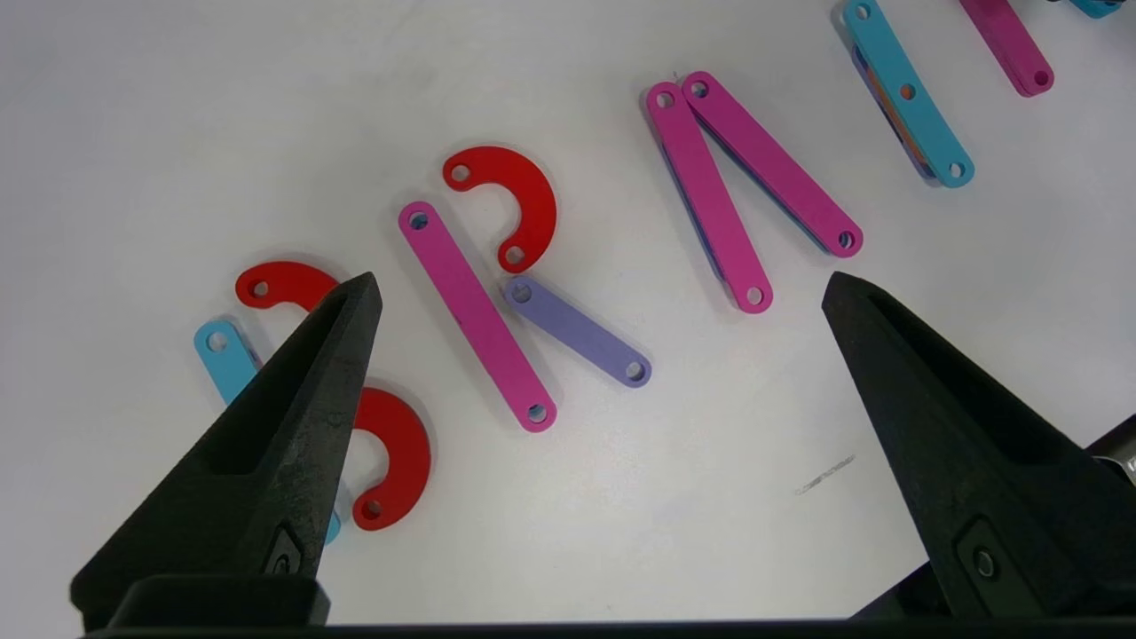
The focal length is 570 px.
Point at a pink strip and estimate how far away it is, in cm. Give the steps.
Location: (491, 340)
Edge pixels: (408, 205), (545, 428)
Size in pixels = √((545 − 408)² + (428 − 205)²) = 262 px
Actual size ≈ 13.1 cm
Depth = focal length × actual size ÷ size in pixels = 570 × 13.1 ÷ 262 = 28.5 cm
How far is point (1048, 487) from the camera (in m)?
0.07
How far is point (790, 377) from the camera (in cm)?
31.1
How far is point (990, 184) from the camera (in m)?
0.33
